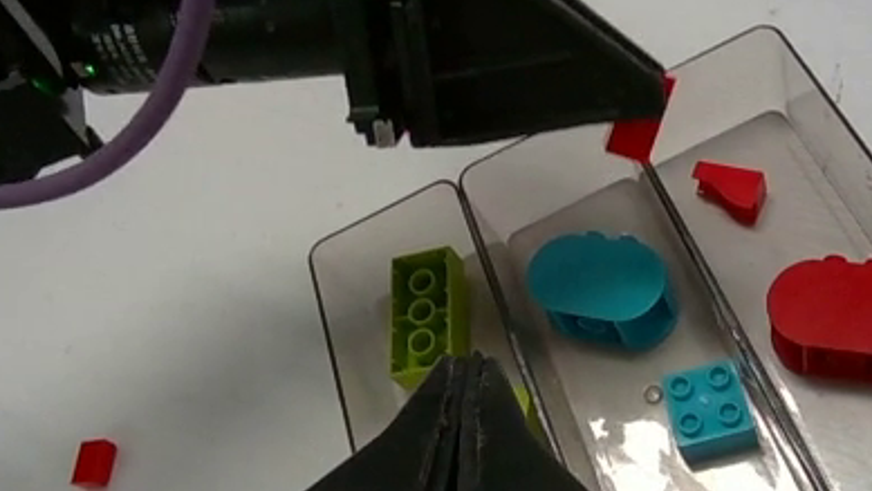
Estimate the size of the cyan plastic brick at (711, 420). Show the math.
True size ≈ 3.6 cm
Edges: (697, 369), (721, 455)
Size in pixels = √((721 − 697)² + (455 − 369)²) = 89 px
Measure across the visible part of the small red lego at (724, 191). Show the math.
True size ≈ 3.1 cm
Edges: (699, 185), (764, 201)
Size in pixels = √((764 − 699)² + (201 − 185)²) = 67 px
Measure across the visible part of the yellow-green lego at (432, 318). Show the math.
True size ≈ 3.8 cm
Edges: (391, 318), (469, 318)
Size in pixels = 469 − 391 = 78 px
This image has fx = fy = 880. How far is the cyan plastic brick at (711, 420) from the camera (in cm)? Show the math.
Depth = focal length × true size / size in pixels = 880 × 3.6 / 89 = 35.6 cm
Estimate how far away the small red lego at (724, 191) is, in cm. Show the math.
Depth = focal length × true size / size in pixels = 880 × 3.1 / 67 = 40.7 cm
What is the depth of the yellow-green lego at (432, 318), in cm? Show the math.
Depth = focal length × true size / size in pixels = 880 × 3.8 / 78 = 42.9 cm
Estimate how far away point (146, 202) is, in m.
0.561
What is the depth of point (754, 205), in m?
0.401
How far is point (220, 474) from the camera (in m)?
0.445
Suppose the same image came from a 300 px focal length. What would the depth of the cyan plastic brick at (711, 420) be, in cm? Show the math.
Depth = focal length × true size / size in pixels = 300 × 3.6 / 89 = 12.1 cm
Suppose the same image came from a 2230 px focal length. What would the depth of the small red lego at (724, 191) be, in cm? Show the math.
Depth = focal length × true size / size in pixels = 2230 × 3.1 / 67 = 103.2 cm
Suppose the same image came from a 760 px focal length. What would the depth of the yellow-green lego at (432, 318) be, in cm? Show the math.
Depth = focal length × true size / size in pixels = 760 × 3.8 / 78 = 37.0 cm
